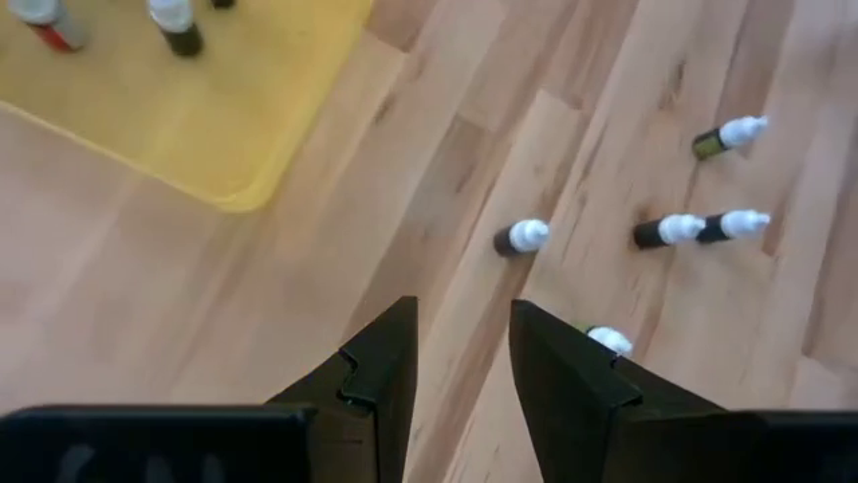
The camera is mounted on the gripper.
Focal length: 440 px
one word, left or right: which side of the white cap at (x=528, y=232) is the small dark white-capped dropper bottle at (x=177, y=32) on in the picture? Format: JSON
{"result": "left"}
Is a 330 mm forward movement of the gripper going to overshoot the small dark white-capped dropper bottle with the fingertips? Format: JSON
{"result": true}
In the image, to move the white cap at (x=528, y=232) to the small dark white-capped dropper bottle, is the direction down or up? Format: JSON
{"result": "up"}
